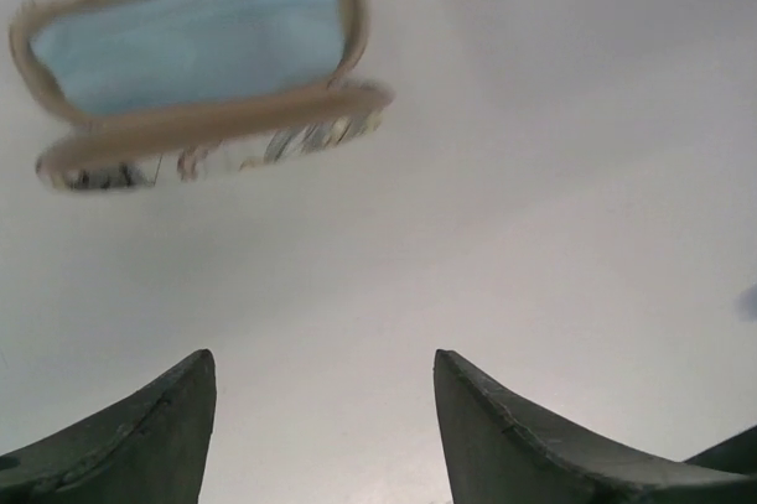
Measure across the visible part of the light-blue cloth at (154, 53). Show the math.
Actual size ≈ 13.4 cm
Endpoints: (46, 67), (342, 30)
Size in the image = √((342 − 46)² + (67 − 30)²) = 298 px
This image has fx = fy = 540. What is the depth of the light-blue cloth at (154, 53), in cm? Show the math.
Distance from the camera = focal length × actual size / size in the image = 540 × 13.4 / 298 = 24.3 cm
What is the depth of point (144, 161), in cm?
21.5
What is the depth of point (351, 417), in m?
0.27
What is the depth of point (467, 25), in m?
0.28
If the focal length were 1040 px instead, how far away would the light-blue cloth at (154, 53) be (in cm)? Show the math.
Distance from the camera = focal length × actual size / size in the image = 1040 × 13.4 / 298 = 46.8 cm
